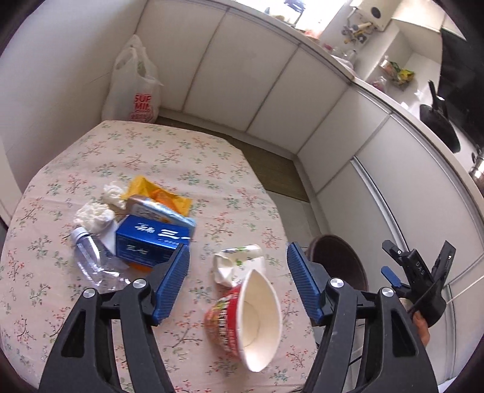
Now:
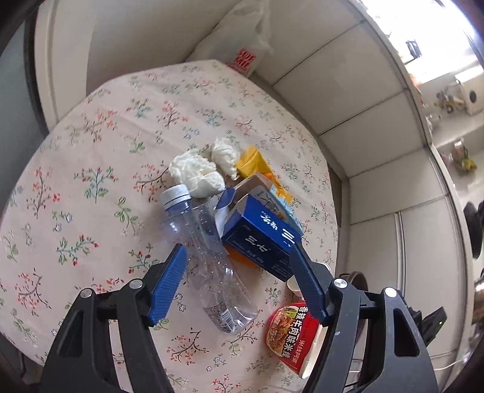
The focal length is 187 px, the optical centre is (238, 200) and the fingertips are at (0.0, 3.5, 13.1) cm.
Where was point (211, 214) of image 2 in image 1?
[102, 240]
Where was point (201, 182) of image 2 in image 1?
[94, 221]
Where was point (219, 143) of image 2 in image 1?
[106, 187]
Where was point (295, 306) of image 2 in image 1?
[224, 297]
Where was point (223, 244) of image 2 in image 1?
[120, 259]
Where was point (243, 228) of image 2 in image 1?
[120, 241]
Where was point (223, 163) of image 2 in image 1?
[112, 200]
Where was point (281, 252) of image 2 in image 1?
[159, 249]
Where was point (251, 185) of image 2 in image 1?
[129, 207]
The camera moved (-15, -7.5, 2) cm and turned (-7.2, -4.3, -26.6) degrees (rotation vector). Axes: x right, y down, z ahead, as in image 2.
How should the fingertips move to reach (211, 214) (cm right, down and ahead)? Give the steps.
Same point in image 1: (102, 240)
Lens distortion: too large to triangulate
Estimated depth ≈ 19.8 cm
Right of the camera = (x - centre x) * depth / focal length = (211 - 238) * 19.8 / 187 = -2.9 cm
Down from the camera = (y - centre y) * depth / focal length = (214 - 200) * 19.8 / 187 = 1.5 cm
Offset = (right, down, depth) - fingertips = (-2.9, 1.5, 19.8) - (0.0, 3.5, 13.1) = (-2.9, -2.0, 6.7) cm
If I closed now, would that point be between the fingertips? no
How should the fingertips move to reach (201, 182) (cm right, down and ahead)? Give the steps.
Same point in image 1: (94, 221)
Lens distortion: too large to triangulate
Estimated depth ≈ 22.2 cm
Right of the camera = (x - centre x) * depth / focal length = (201 - 238) * 22.2 / 187 = -4.4 cm
Down from the camera = (y - centre y) * depth / focal length = (182 - 200) * 22.2 / 187 = -2.1 cm
Offset = (right, down, depth) - fingertips = (-4.4, -2.1, 22.2) - (0.0, 3.5, 13.1) = (-4.4, -5.6, 9.1) cm
If I closed now, would that point be between the fingertips? no
